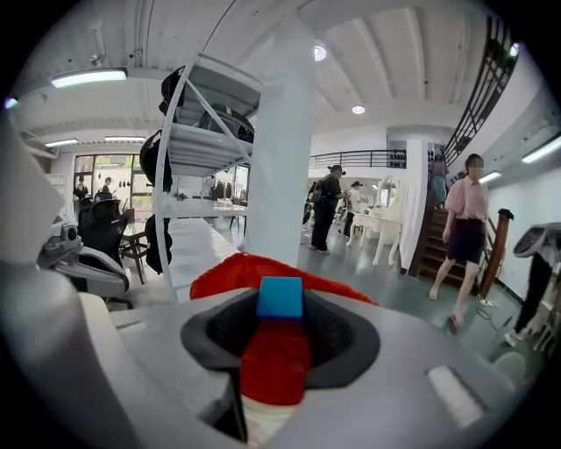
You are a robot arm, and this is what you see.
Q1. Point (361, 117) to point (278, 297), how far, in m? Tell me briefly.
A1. Roughly 6.92 meters in a straight line.

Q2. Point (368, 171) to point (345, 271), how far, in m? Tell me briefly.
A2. Roughly 4.75 meters in a straight line.

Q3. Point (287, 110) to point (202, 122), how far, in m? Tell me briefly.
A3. Roughly 0.56 meters in a straight line.

